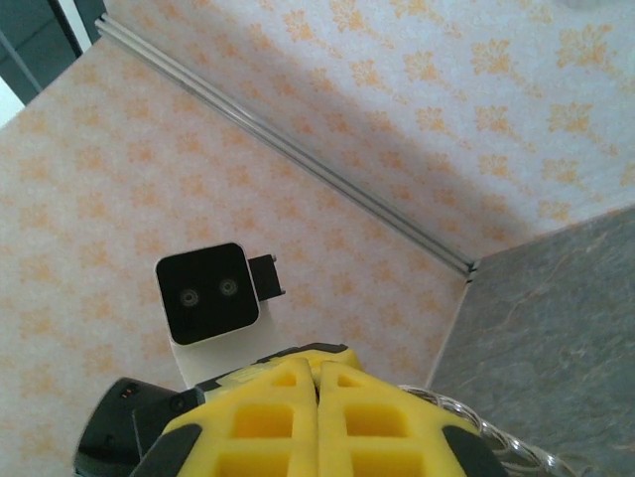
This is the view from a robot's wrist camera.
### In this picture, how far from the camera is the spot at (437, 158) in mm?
665

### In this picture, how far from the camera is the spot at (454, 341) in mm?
725

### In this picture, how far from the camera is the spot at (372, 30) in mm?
521

